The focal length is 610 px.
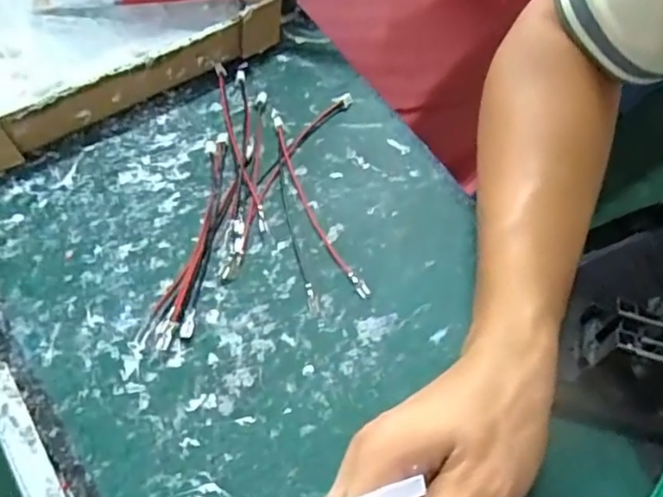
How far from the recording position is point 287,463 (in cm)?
29.8

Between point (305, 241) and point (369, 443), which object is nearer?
point (369, 443)

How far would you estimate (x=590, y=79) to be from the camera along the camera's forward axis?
35.2 cm

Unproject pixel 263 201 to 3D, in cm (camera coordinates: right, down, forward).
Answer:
(-4.1, -2.8, 36.7)

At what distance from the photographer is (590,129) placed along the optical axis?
348mm

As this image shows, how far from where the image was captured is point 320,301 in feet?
1.107

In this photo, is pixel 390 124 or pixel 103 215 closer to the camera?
pixel 103 215

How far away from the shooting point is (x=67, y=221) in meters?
0.359

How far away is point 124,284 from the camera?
340mm

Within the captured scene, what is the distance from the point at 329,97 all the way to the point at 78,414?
24.4cm

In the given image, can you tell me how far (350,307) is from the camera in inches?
13.21

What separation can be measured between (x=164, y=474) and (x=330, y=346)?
0.102 metres

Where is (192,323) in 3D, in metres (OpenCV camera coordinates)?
(-0.074, 0.040, 0.327)

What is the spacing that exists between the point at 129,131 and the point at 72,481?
209mm

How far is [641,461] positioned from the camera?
301 millimetres

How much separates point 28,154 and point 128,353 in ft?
0.481

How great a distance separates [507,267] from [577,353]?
0.073 meters

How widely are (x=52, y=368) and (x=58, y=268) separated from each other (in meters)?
0.058

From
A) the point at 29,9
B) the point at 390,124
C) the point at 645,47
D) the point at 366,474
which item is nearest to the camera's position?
the point at 366,474

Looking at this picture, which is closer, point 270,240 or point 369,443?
point 369,443

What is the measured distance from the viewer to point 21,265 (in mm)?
346

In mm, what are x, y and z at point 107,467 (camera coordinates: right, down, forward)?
(-107, 105, 295)

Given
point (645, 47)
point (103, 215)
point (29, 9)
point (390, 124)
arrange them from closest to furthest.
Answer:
point (645, 47), point (103, 215), point (390, 124), point (29, 9)
